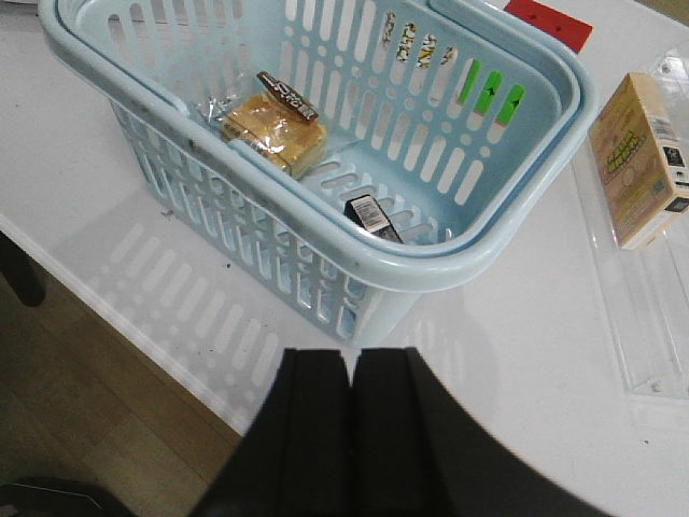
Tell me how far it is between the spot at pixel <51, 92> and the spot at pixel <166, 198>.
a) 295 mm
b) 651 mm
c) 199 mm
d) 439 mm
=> c
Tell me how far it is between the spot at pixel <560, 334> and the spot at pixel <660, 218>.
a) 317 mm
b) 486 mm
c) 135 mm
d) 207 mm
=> c
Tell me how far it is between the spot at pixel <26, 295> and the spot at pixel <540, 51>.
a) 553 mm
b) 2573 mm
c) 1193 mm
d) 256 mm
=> c
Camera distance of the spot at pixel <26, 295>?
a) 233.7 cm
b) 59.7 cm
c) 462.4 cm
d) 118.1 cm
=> d
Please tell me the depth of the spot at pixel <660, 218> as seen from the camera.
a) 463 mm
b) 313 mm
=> a
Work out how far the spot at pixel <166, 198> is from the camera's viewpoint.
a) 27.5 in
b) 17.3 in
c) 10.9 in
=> b
